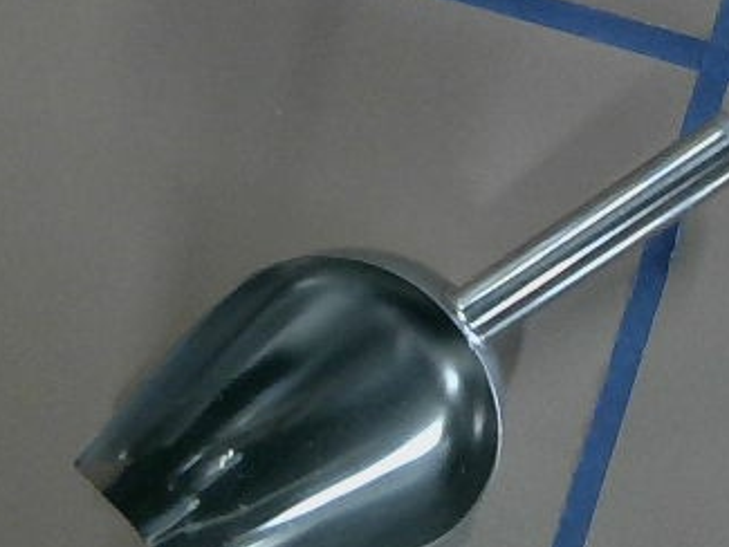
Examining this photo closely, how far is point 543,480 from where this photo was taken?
347 millimetres

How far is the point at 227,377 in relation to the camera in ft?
1.06

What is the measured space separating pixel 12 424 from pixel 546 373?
18.1 cm

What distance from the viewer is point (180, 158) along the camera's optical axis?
0.35m

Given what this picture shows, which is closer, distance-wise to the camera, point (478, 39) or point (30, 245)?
point (478, 39)

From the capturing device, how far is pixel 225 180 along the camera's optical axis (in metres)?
0.35

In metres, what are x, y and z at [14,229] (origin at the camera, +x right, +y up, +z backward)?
(-0.116, 0.015, -0.362)

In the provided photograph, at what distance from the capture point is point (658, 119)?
12.64 inches

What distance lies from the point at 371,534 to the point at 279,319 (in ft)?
0.23

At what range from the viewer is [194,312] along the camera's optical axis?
0.36 metres

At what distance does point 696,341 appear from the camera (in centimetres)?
33.1

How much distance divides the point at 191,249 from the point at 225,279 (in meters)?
0.01

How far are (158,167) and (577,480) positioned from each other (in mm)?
173

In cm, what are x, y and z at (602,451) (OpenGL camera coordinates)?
(7.8, -5.9, -34.2)

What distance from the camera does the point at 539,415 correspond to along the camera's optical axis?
345mm

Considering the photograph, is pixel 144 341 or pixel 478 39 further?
pixel 144 341

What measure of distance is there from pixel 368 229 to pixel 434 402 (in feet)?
0.22

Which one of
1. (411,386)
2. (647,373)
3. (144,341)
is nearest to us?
(411,386)

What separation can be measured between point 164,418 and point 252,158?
86mm

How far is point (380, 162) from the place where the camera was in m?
0.34

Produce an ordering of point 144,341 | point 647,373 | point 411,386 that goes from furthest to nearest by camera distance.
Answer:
point 144,341
point 647,373
point 411,386

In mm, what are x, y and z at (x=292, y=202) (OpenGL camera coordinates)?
(-24, 24, -348)

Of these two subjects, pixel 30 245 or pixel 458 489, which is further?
pixel 30 245
